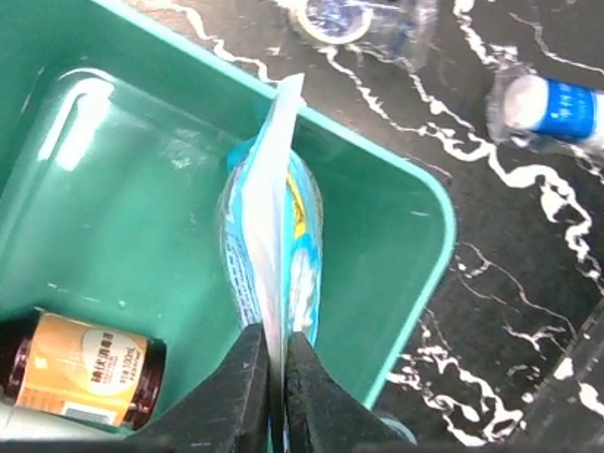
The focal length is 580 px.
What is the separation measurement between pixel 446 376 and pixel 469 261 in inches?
2.82

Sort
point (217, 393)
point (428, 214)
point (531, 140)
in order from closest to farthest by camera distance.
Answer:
point (217, 393)
point (428, 214)
point (531, 140)

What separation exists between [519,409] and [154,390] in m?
0.243

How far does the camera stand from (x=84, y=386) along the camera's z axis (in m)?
0.240

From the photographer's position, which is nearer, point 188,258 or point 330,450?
point 330,450

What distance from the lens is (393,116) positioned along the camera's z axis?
314mm

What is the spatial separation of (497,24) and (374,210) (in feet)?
0.516

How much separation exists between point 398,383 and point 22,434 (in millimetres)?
205

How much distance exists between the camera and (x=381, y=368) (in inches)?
7.56

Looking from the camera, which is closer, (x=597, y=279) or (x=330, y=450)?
(x=330, y=450)

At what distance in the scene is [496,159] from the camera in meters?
0.336

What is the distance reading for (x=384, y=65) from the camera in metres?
0.308

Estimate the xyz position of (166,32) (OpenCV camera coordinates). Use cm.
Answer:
(-3.6, -5.2, 15.6)

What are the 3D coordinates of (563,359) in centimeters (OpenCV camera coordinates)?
(17.1, 8.7, 37.4)

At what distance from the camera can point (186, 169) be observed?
285 mm

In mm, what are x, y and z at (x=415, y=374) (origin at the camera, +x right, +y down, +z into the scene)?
(68, 89, 342)

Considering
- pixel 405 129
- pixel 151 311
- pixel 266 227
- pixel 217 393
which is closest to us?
pixel 217 393

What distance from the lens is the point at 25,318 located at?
0.803 ft

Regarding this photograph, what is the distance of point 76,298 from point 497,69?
25.6 centimetres

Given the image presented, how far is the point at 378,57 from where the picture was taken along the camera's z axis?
1.001 ft

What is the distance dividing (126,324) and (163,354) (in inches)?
1.43

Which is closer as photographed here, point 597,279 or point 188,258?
point 188,258

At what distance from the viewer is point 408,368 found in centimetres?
34.0
